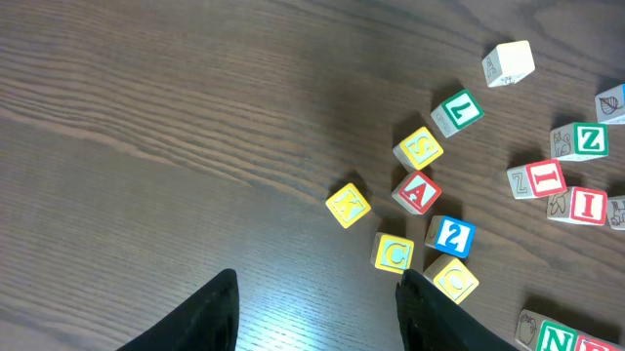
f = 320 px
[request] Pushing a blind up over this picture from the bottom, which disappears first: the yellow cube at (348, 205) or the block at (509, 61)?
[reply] the yellow cube
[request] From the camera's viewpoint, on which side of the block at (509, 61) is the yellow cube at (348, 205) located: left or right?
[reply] left
